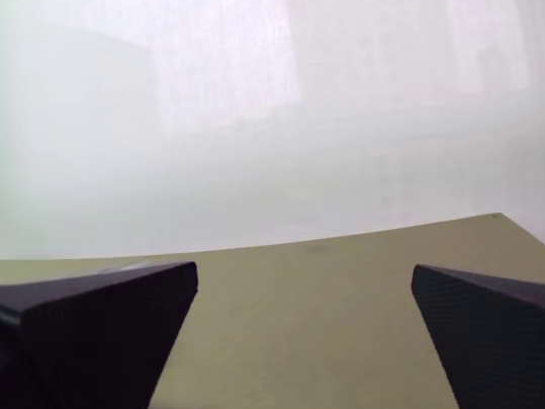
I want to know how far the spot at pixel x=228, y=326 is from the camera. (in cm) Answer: That's 36.6 centimetres.
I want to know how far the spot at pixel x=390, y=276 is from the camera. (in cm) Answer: That's 39.9 centimetres.
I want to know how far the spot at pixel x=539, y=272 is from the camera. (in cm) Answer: That's 30.4 centimetres.
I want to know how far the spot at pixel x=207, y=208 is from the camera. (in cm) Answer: That's 62.0 centimetres.
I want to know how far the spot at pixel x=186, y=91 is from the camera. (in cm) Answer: That's 57.3 centimetres.
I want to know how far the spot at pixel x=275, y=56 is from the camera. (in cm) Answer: That's 53.4 centimetres.
